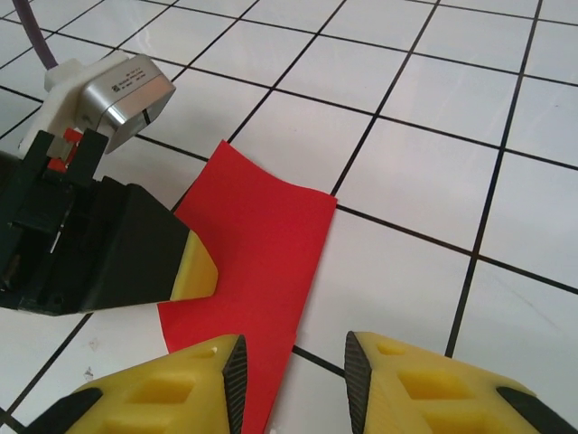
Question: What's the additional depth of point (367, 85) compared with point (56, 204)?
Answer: Something like 19.8 centimetres.

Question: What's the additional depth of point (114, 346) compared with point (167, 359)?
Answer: Something like 13.2 centimetres.

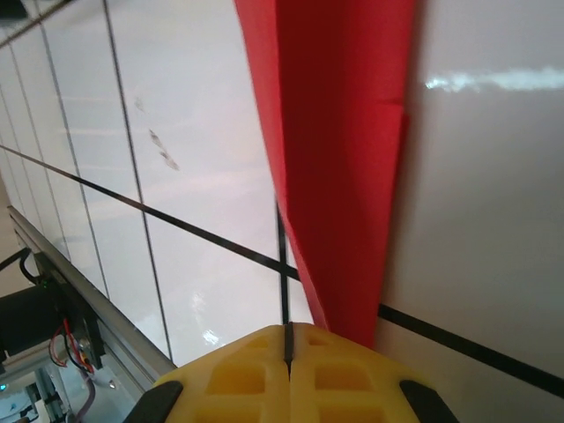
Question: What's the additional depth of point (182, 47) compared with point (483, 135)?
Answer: Something like 5.4 centimetres.

